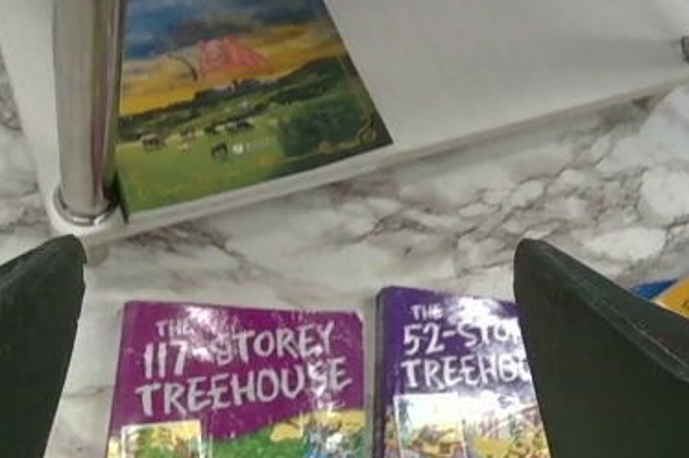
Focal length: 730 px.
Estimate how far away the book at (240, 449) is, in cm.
35.9
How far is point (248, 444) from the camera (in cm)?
36.2
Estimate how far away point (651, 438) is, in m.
0.088
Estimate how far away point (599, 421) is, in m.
0.104
